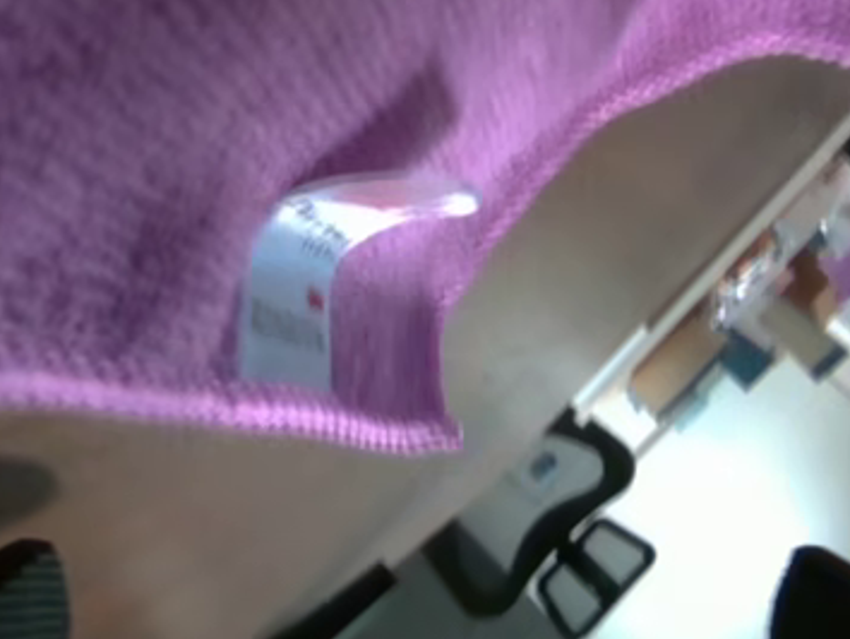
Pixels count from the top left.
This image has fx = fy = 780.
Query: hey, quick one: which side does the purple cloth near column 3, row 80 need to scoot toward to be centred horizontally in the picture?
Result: right
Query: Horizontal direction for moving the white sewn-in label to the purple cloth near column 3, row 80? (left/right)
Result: left
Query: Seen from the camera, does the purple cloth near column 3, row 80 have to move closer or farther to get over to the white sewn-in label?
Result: farther
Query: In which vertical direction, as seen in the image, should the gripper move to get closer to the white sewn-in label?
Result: up
